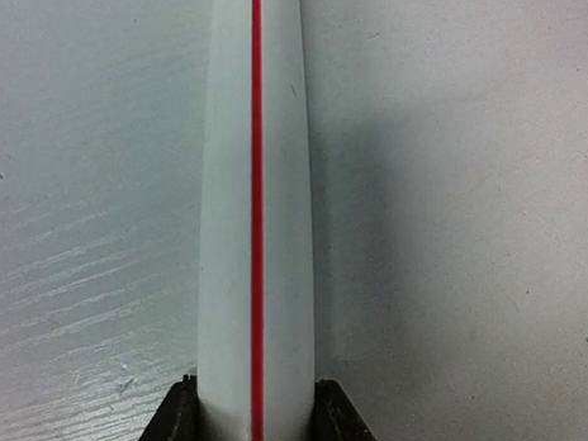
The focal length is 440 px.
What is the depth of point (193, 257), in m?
0.103
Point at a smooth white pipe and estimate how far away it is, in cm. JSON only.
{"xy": [224, 327], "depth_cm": 9.1}
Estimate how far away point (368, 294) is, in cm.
10.1
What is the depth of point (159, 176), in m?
0.109
